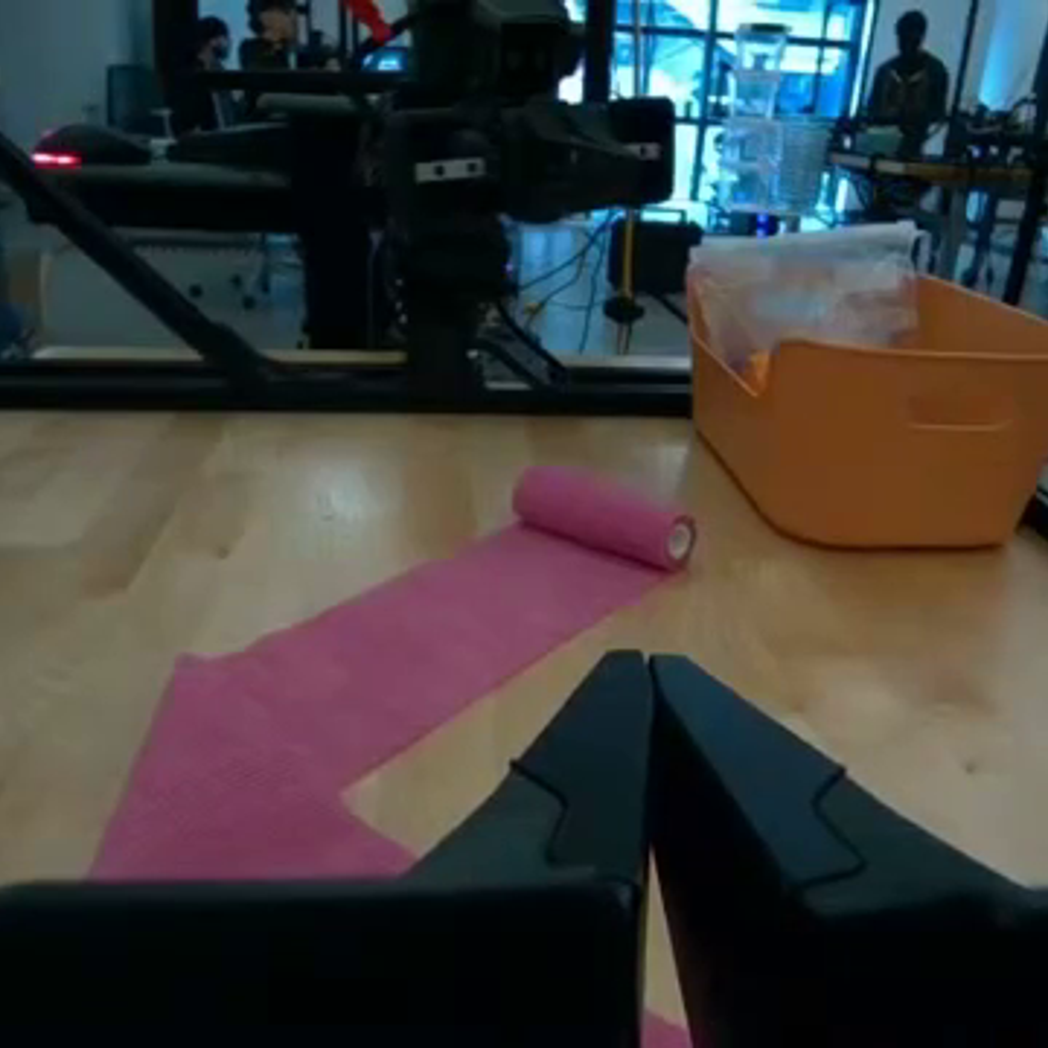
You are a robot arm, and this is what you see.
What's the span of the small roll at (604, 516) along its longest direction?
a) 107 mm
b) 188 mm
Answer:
a
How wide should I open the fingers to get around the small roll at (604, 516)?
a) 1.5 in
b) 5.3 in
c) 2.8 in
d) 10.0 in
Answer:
a
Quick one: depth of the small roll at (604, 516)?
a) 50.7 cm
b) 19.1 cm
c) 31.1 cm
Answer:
a
